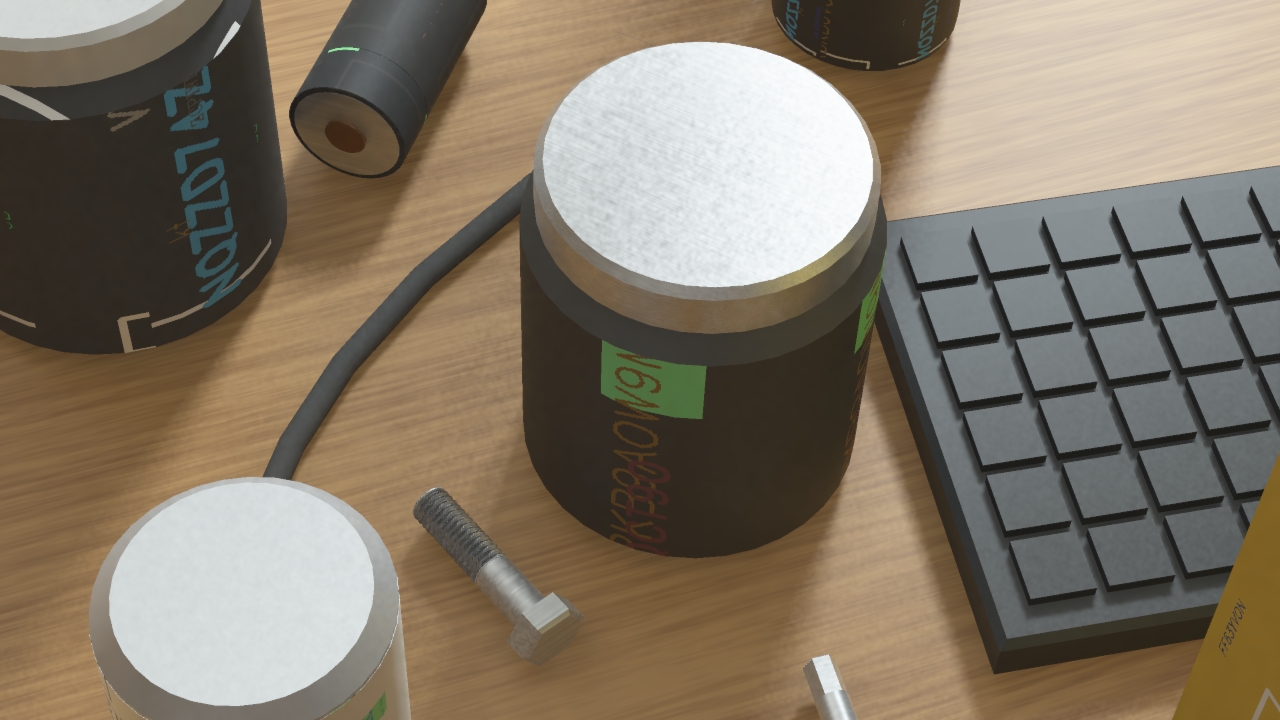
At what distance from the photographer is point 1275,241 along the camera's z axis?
63.2 centimetres

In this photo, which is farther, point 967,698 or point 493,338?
point 493,338

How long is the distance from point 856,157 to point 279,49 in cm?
21.8

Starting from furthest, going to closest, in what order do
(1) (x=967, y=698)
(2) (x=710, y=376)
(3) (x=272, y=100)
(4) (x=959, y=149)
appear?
(4) (x=959, y=149) → (3) (x=272, y=100) → (1) (x=967, y=698) → (2) (x=710, y=376)

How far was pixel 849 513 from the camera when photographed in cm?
59.4

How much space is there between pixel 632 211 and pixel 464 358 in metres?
0.114

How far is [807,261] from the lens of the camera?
0.511 m

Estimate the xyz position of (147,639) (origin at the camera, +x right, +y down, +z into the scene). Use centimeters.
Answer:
(-8.3, 4.7, 41.2)

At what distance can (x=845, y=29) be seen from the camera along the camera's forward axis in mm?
669

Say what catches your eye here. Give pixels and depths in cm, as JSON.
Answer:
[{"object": "battery", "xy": [380, 81], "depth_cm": 63.5}, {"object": "bolt", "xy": [500, 580], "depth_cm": 56.5}]

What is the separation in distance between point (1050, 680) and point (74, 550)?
23.1 cm

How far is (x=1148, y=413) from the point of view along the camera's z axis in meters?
0.593

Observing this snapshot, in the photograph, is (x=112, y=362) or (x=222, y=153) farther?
(x=112, y=362)

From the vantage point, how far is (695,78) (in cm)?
54.3

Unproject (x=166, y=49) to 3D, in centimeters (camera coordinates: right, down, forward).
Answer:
(-10.6, -6.9, 54.6)

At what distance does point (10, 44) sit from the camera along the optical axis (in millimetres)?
531

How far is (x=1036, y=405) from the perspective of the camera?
0.598 metres

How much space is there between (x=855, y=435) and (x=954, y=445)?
0.024 metres
